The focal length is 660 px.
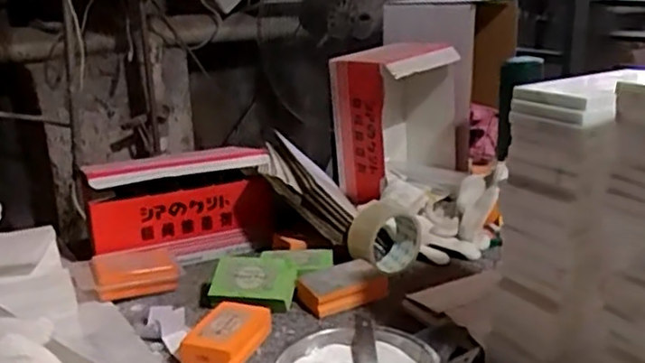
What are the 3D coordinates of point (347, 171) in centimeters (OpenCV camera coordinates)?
(4.2, -1.8, 112.8)

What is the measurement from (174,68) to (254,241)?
5.800 ft

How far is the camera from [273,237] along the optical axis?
3.019 ft

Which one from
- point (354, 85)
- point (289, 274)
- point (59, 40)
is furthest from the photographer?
point (59, 40)

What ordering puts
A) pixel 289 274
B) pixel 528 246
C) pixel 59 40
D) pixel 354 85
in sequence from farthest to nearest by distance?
pixel 59 40 > pixel 354 85 > pixel 289 274 > pixel 528 246

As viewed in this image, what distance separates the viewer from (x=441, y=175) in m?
1.123

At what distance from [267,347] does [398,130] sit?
2.023 feet

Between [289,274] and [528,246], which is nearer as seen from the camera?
[528,246]

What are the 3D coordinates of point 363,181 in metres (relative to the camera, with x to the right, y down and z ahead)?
(0.068, -0.001, 1.093)

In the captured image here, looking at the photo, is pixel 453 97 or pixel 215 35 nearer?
pixel 453 97

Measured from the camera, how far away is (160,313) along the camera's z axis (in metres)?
0.736

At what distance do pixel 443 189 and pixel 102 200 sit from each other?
0.537m

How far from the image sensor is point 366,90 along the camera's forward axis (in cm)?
104.2

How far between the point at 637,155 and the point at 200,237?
61.4cm

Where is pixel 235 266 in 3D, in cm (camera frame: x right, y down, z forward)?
(-10.7, 10.5, 81.3)

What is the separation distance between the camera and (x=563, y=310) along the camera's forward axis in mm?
558

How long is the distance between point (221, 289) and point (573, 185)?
43.4 cm

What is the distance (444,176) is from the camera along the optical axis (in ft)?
3.669

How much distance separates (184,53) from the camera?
2627mm

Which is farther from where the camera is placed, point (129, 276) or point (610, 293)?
point (129, 276)

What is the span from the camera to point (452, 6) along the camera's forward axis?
1.136 meters

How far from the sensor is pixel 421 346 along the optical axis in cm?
61.0

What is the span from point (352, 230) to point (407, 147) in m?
0.427
